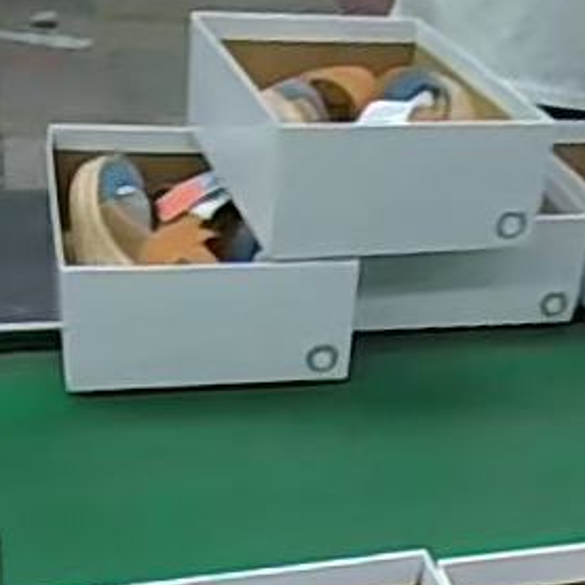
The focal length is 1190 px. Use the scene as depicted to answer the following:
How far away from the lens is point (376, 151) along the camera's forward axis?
97.2 centimetres

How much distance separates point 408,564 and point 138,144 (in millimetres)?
601

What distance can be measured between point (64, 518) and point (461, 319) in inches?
16.04

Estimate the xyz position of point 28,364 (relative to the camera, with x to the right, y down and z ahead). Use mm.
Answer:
(-230, 63, 1054)

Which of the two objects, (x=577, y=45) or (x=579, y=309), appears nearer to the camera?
(x=579, y=309)

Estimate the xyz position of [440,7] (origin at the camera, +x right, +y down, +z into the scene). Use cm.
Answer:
(17.7, -33.9, 145.1)

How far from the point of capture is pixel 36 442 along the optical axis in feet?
3.44

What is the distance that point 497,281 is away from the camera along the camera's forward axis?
1.10 meters

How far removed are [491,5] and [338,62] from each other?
0.33 metres

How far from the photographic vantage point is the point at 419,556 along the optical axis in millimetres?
662

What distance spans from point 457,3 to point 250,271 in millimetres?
610

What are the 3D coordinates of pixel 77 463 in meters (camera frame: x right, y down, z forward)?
(-0.192, 0.153, 1.068)

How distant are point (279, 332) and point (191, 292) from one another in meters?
0.08

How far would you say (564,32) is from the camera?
1382mm

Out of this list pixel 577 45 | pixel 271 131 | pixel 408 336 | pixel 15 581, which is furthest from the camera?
pixel 577 45

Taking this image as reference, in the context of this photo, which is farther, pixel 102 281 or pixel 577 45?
pixel 577 45

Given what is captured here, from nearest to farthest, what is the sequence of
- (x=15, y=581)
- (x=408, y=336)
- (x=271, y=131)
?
(x=271, y=131) < (x=15, y=581) < (x=408, y=336)

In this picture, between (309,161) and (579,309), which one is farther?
(579,309)

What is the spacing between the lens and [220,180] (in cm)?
110.0

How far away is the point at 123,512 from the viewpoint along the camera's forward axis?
42.97 inches

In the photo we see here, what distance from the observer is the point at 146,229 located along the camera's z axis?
106.1 cm

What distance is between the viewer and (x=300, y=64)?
1.11m

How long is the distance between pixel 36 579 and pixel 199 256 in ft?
1.05
